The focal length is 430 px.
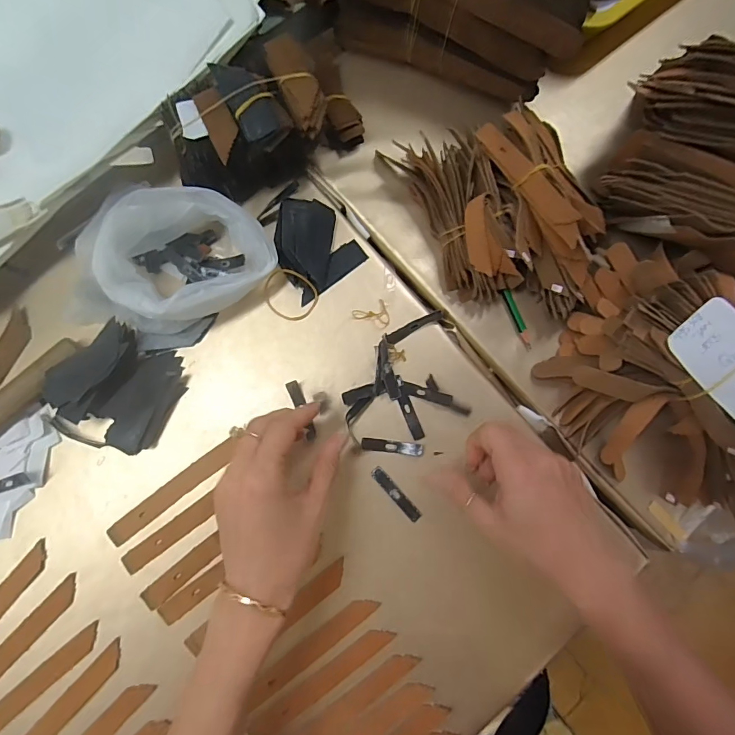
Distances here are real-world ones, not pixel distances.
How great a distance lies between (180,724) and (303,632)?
101 mm

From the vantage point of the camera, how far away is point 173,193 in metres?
0.33

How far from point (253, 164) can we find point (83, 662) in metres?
0.41

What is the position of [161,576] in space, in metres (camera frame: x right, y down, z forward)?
(-0.163, 0.165, 0.341)

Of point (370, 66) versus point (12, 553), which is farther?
point (370, 66)

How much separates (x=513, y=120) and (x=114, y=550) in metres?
0.47

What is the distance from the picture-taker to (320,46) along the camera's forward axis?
403 millimetres

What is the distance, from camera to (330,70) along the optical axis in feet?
1.32

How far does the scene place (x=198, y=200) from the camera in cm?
33.6

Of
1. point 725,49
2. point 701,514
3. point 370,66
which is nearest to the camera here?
point 725,49

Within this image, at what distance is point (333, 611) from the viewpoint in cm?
34.2

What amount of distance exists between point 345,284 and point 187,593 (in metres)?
0.28

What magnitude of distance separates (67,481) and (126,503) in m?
0.05

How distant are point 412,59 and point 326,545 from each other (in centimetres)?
43.6

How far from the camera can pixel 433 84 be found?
40.9cm

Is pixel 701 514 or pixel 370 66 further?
pixel 370 66

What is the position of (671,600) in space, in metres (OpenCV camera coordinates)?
(0.791, 0.607, 1.122)

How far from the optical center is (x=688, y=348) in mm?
312

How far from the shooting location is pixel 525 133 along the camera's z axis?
34.9cm

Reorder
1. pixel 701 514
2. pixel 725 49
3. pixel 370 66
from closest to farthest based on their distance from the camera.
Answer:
pixel 725 49
pixel 701 514
pixel 370 66

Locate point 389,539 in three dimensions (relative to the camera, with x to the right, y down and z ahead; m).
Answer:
(0.018, 0.142, 0.355)

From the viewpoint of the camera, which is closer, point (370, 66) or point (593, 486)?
point (593, 486)

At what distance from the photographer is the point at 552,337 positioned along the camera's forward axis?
38.4 cm
